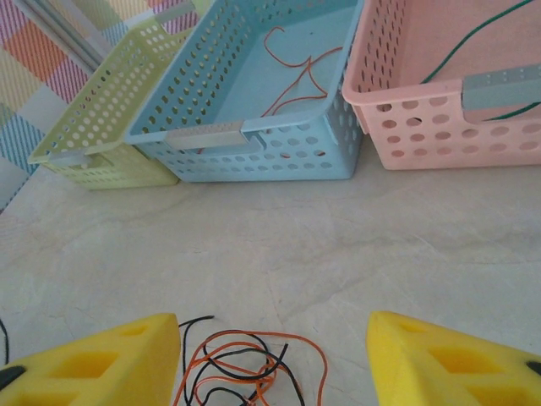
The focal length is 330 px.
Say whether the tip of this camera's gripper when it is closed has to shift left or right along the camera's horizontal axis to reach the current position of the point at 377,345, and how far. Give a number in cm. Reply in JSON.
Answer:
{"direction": "right", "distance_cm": 2.7}

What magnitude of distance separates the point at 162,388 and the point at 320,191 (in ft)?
0.712

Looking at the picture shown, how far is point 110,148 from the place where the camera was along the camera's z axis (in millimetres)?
323

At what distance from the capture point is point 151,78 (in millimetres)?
579

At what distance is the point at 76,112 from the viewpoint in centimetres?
47.8

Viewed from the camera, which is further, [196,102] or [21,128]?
[21,128]

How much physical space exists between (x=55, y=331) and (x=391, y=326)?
1.234 feet

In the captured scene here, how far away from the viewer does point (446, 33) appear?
1.001 feet

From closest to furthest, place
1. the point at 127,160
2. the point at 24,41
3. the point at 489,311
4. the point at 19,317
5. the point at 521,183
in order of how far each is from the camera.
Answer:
the point at 489,311 < the point at 521,183 < the point at 127,160 < the point at 19,317 < the point at 24,41

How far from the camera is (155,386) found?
3.01 inches

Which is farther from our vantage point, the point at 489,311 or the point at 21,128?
the point at 21,128

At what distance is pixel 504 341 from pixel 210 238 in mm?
227

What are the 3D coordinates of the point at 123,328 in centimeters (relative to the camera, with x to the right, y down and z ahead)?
(-3.5, 3.0, 8.1)

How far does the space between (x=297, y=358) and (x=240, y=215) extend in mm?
137

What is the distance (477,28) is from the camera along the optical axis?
28.6 cm

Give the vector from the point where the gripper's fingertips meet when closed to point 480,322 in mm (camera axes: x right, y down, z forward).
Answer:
(114, 29, 85)

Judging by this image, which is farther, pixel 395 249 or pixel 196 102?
pixel 196 102

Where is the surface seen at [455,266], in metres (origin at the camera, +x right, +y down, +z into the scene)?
(0.114, 0.037, 0.199)

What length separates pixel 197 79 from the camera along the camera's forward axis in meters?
0.386

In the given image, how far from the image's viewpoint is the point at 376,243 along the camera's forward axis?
23.0cm

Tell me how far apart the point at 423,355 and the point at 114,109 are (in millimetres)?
561

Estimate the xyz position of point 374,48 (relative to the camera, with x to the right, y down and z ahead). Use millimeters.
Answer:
(82, -118, 250)

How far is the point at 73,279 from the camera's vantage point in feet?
1.237

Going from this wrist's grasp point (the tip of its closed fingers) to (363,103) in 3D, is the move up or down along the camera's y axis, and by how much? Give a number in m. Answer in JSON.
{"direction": "up", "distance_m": 0.092}

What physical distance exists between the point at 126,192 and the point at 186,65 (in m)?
0.176

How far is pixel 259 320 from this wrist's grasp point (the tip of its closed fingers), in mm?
155

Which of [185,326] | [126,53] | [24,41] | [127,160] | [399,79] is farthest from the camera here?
[24,41]
